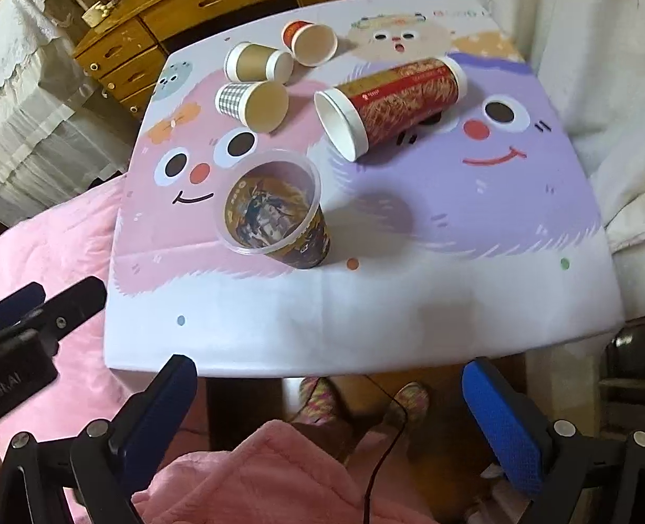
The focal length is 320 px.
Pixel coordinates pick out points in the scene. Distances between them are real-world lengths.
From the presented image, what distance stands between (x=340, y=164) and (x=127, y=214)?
35.2cm

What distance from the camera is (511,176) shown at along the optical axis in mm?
326

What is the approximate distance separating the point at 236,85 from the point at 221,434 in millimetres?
1080

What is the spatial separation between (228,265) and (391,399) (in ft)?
2.492

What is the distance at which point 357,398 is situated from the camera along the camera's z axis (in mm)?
951

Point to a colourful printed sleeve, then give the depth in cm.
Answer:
[274, 213], 33.0 cm

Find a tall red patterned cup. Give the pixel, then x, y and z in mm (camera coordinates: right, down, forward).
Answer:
(395,103), at (78, -171, 311)

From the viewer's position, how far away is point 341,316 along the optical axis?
1.085 feet

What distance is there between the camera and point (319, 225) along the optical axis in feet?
0.925

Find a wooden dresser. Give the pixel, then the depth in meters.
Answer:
(232, 0), 0.765 meters

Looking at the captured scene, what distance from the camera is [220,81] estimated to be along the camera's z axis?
1.643 ft

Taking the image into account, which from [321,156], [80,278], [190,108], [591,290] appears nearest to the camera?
[591,290]

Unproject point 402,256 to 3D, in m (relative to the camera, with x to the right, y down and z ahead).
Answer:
(0.084, -0.006, 0.333)

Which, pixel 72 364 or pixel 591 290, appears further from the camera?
pixel 72 364

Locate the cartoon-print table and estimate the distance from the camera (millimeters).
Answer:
(422,321), 309 millimeters

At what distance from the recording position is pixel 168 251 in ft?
1.351

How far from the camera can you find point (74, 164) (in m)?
1.282

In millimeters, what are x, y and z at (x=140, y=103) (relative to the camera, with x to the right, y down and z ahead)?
(-807, -706, 1140)

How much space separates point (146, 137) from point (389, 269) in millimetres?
501

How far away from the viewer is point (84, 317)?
130mm

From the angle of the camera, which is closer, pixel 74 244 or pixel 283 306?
pixel 283 306
